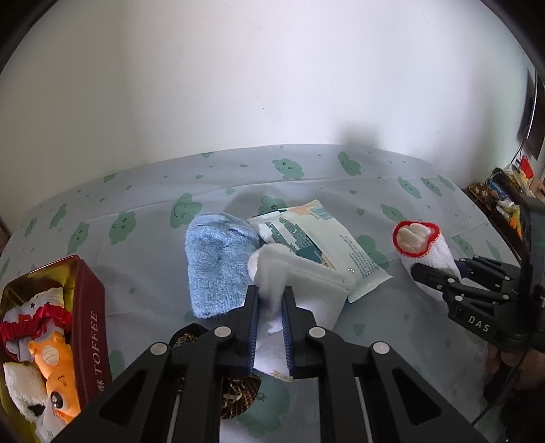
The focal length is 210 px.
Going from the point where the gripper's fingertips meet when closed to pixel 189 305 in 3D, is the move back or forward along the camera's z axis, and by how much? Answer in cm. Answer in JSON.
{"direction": "forward", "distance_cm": 4.3}

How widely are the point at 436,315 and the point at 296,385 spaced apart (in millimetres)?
167

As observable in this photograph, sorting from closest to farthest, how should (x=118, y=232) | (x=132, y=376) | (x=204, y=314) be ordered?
(x=132, y=376), (x=204, y=314), (x=118, y=232)

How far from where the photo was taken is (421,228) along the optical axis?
162 mm

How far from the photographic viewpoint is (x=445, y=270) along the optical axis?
0.470 ft

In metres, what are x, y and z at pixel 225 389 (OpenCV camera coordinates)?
(-0.029, 0.102, 0.109)

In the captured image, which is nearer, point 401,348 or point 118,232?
point 401,348

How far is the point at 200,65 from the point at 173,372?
38.4cm

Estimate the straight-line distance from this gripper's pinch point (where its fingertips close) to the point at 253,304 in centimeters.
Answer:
3.5

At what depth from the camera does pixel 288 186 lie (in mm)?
305

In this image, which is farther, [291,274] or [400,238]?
[400,238]

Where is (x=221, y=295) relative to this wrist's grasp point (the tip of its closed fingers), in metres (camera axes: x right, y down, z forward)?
(-0.034, 0.009, 0.014)

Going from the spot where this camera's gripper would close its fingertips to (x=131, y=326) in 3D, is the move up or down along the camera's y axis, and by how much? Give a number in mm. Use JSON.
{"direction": "down", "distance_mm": 51}

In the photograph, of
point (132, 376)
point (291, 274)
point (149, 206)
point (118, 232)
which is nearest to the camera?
point (132, 376)

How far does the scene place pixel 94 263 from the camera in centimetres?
19.6

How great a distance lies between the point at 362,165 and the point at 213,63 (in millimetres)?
332

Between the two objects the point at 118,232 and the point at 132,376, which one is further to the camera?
the point at 118,232

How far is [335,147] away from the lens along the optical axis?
0.398 m

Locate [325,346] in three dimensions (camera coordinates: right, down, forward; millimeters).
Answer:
(20, 39, 65)

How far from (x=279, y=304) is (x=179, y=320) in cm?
10.5

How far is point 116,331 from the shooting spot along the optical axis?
145 millimetres

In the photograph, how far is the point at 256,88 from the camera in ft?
0.980

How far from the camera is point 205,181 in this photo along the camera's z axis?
30.9 cm

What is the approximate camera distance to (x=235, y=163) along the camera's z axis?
0.347 m

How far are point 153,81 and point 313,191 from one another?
1.080 feet

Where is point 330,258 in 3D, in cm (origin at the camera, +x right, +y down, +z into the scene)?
(5.5, 2.0, 17.8)

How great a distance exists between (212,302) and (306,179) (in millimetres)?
247
